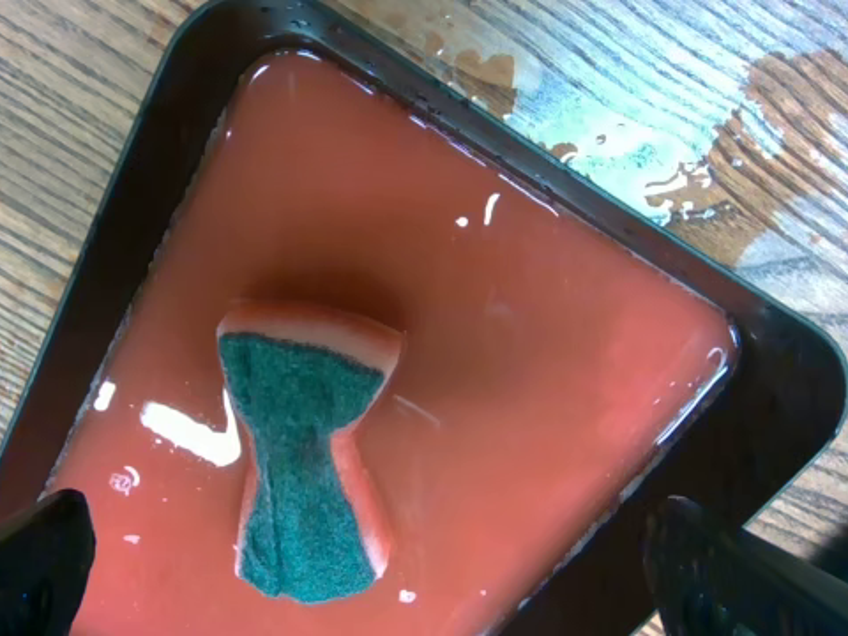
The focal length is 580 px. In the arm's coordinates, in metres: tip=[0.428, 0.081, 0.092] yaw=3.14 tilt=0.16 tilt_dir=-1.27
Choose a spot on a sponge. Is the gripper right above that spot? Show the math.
Sponge: pixel (308, 355)
Spot straight below the gripper: (380, 367)
Error right in the image ≈ -0.020 m
Error up in the image ≈ 0.004 m
Image right, in the arm's axes = (cos(yaw), sin(yaw)) = (cos(3.14), sin(3.14)) = (-1.000, 0.002)
Image up, in the arm's axes = (-sin(yaw), cos(yaw)) = (-0.002, -1.000)
Move = error right · image right + error up · image up = -0.020 · (-1.000, 0.002) + 0.004 · (-0.002, -1.000) = (0.020, -0.004) m
Goal = tip + move = (0.428, 0.081) + (0.020, -0.004) = (0.448, 0.077) m
Length of the move = √(0.020² + (-0.004)²) = 0.02040 m
Lined up (within 0.02 m)? 0.02040 ≥ 0.02, so no
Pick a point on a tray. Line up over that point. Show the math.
Tray: pixel (767, 424)
Spot straight below the gripper: (380, 367)
Error right in the image ≈ 0.114 m
Error up in the image ≈ -0.018 m
Image right, in the arm's axes = (cos(yaw), sin(yaw)) = (cos(3.14), sin(3.14)) = (-1.000, 0.002)
Image up, in the arm's axes = (-sin(yaw), cos(yaw)) = (-0.002, -1.000)
Move = error right · image right + error up · image up = 0.114 · (-1.000, 0.002) + (-0.018) · (-0.002, -1.000) = (-0.114, 0.018) m
Goal = tip + move = (0.428, 0.081) + (-0.114, 0.018) = (0.314, 0.099) m
Length of the move = √((-0.114)² + 0.018²) = 0.115 m
Lined up before moving (within 0.02 m)? 0.115 ≥ 0.02, so no
